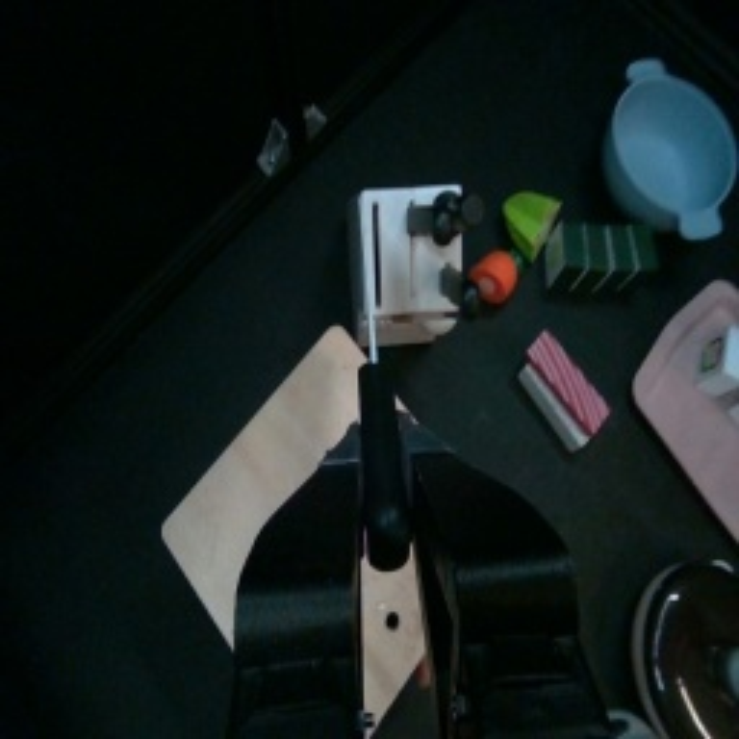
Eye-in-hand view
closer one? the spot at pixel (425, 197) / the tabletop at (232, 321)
spot at pixel (425, 197)
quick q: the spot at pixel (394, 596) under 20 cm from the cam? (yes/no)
no
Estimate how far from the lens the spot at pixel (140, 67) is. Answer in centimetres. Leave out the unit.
28.7
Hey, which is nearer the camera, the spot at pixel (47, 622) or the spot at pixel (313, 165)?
spot at pixel (47, 622)
